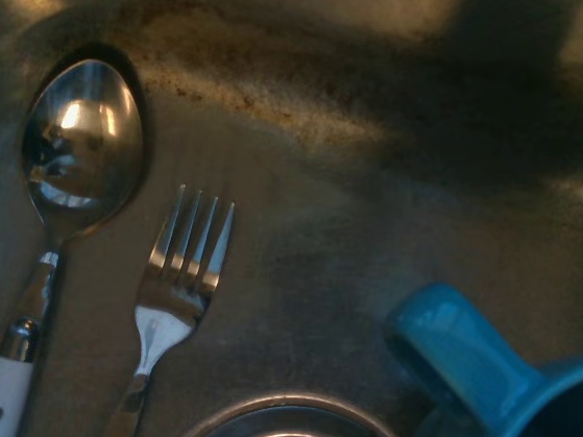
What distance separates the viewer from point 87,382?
20.4cm

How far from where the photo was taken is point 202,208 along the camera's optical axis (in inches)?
8.28

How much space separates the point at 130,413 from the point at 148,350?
2.0 centimetres

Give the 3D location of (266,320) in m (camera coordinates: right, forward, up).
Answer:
(-0.008, 0.206, -0.034)

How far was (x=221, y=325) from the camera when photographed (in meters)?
0.206

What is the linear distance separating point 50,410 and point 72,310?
0.033 metres

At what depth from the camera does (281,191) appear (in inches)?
8.31

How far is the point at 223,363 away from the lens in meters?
0.204

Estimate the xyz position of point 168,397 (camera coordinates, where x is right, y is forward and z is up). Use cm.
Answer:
(-4.0, 20.3, -5.8)

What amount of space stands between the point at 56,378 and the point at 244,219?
0.262ft

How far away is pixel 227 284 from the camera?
0.207m

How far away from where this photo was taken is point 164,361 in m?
0.204

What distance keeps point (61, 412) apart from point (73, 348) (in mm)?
21

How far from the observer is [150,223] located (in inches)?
8.29
